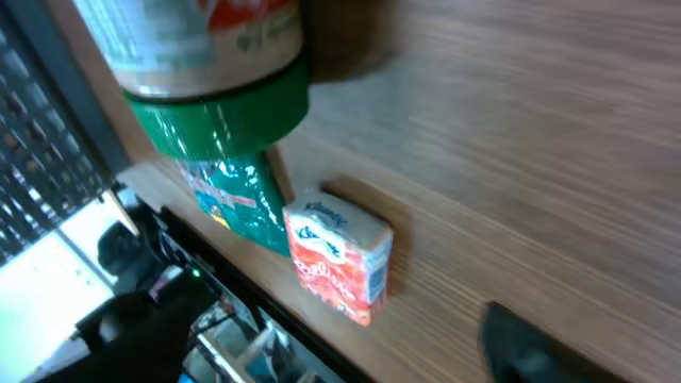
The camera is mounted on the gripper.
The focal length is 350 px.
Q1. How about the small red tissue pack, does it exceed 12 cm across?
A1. No.

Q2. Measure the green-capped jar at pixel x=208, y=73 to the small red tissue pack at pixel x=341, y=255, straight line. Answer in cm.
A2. 10.6 cm.

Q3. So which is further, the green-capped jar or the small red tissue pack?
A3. The small red tissue pack.

